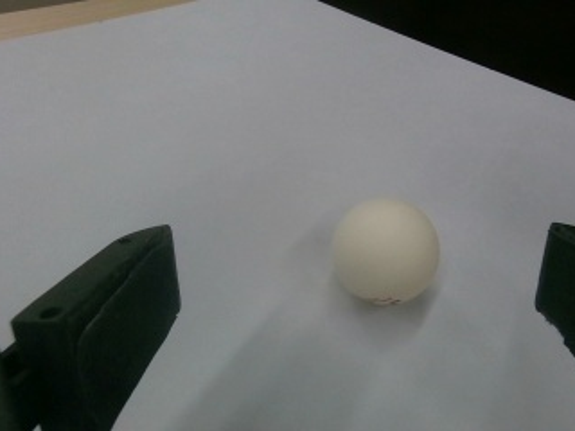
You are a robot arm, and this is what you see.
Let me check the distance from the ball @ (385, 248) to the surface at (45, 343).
about 10 cm

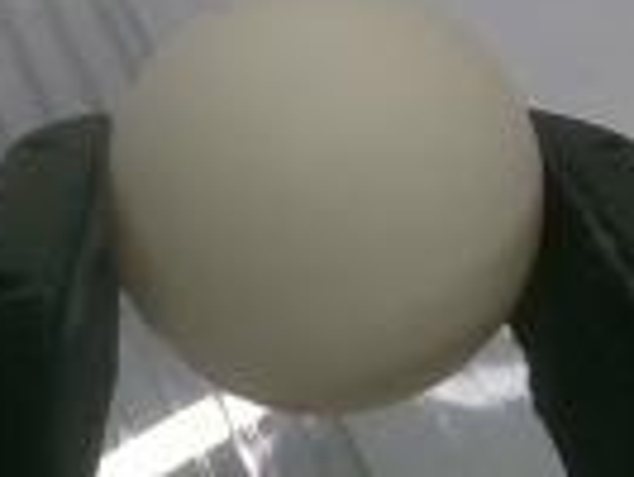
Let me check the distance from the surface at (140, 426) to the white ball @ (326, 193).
about 12 cm

